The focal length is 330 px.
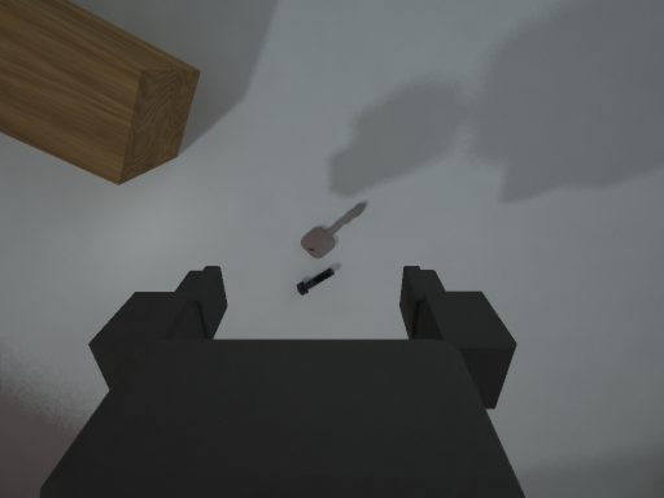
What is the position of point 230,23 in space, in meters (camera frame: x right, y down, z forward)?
(-0.054, -0.120, 0.179)

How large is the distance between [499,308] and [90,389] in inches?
14.96

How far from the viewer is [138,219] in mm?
236

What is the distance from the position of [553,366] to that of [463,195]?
0.178 m

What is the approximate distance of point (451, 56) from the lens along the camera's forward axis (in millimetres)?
180

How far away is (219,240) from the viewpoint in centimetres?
24.0

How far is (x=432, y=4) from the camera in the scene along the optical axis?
17.0 cm

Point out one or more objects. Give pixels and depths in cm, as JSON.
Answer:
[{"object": "block", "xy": [90, 90], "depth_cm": 14.1}, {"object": "key", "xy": [324, 236], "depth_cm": 23.1}, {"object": "bolt", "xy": [314, 282], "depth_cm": 24.4}]

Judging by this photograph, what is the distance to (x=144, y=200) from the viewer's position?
0.229 meters

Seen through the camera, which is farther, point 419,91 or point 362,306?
point 362,306

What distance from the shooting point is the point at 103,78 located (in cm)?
13.8

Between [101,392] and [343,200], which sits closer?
[343,200]

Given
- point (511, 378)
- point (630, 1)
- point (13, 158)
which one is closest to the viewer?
point (630, 1)

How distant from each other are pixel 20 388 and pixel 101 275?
186 mm

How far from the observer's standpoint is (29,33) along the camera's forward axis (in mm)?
132

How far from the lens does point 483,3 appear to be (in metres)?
0.169

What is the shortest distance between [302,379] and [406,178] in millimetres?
159

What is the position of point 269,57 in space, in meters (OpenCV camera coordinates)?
(-0.035, -0.106, 0.185)
